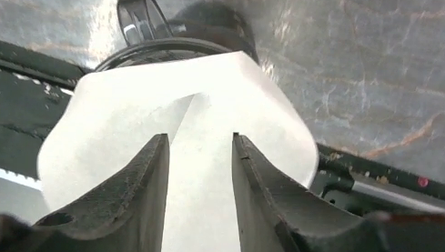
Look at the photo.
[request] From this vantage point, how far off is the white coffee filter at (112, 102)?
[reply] About 14.6 cm
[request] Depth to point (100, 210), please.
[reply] About 8.0 cm
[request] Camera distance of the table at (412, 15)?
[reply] About 35.2 cm
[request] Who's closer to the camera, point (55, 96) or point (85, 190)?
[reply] Point (85, 190)
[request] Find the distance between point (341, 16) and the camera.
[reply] About 35.4 cm
